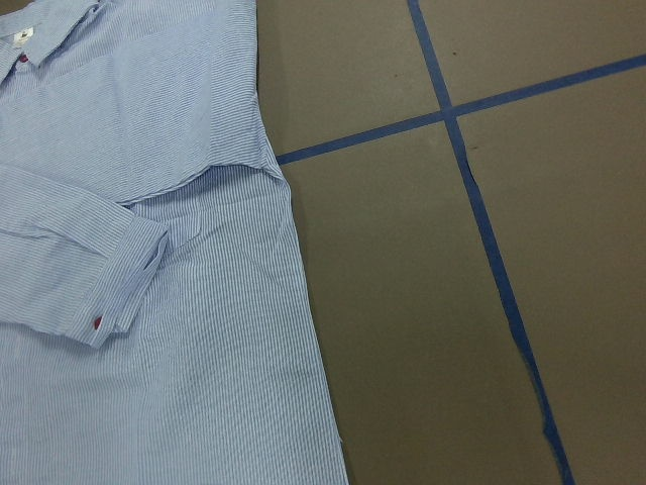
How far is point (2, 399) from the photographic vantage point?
1.294 feet

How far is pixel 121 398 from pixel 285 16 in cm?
38.3

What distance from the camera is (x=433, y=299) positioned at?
35.2cm

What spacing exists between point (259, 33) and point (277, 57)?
0.037 m

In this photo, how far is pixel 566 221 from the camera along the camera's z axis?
1.147 feet

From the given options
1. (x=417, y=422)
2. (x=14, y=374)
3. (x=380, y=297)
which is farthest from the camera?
(x=14, y=374)

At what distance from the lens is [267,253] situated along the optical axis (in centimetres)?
38.9

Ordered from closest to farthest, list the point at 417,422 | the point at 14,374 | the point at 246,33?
1. the point at 417,422
2. the point at 14,374
3. the point at 246,33

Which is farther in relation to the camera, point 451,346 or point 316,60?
point 316,60

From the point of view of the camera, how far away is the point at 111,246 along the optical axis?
1.340 ft

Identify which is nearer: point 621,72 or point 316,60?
point 621,72

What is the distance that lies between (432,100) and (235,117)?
0.172 meters

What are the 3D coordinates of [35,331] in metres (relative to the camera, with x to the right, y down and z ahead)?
(-0.253, 0.080, 0.408)

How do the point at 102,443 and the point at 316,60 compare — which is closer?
the point at 102,443

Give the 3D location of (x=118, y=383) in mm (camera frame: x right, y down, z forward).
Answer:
(-167, 116, 379)

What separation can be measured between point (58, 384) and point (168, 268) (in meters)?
0.131

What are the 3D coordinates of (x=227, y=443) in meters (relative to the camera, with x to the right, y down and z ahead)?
(-0.072, 0.151, 0.348)

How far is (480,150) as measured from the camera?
38.1 centimetres

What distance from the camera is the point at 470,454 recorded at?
0.316 metres

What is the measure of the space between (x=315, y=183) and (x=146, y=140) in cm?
17.5

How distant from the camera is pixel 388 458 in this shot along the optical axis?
326 millimetres

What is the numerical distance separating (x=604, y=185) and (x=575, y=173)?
2.2cm

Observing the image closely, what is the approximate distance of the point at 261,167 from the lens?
40.9cm
